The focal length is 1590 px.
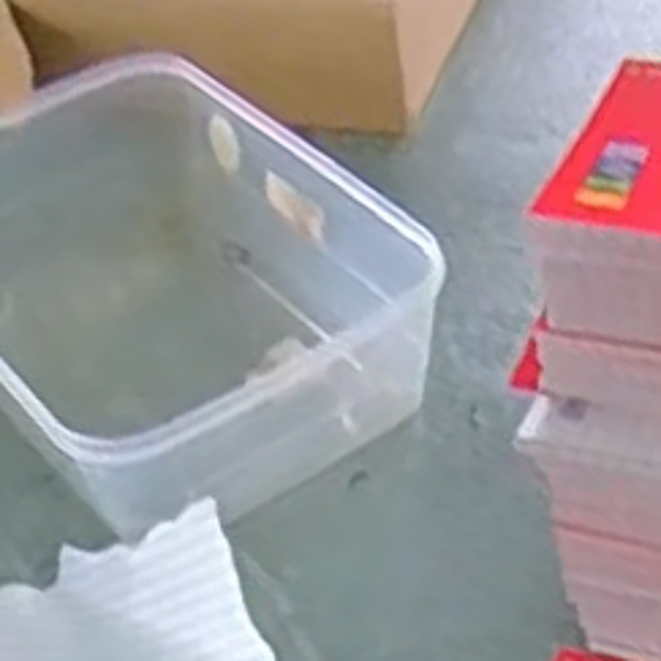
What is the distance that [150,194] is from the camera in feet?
2.382

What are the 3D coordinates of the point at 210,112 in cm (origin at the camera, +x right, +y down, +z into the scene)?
(-5.4, -9.8, 71.9)

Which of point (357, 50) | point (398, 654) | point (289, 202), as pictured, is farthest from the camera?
point (357, 50)

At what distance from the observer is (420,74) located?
2.611 feet

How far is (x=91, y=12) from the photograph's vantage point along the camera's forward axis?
0.802 m

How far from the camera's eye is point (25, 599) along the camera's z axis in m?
0.572

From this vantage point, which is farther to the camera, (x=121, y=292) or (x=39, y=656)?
(x=121, y=292)

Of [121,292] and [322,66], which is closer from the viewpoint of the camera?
[121,292]

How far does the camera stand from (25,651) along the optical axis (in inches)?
21.56

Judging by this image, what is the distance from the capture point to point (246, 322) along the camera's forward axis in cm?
68.0

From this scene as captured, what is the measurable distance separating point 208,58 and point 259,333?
18.0 cm

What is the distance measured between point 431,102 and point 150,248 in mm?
175

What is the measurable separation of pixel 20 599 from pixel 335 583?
0.375 ft

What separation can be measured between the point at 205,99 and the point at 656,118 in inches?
12.78

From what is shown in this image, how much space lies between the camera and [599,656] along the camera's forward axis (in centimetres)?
50.3

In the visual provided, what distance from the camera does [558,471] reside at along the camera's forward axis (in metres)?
0.450

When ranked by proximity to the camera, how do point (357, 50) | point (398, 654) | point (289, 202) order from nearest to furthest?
1. point (398, 654)
2. point (289, 202)
3. point (357, 50)

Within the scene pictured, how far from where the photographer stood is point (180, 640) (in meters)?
0.522

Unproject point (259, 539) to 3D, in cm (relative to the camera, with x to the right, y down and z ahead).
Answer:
(-2.6, 7.7, 57.8)

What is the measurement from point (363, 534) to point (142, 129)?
24.2 centimetres

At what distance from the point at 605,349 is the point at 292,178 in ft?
0.898

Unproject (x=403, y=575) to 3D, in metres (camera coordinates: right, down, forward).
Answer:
(0.026, 0.087, 0.562)

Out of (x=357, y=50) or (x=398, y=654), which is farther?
(x=357, y=50)
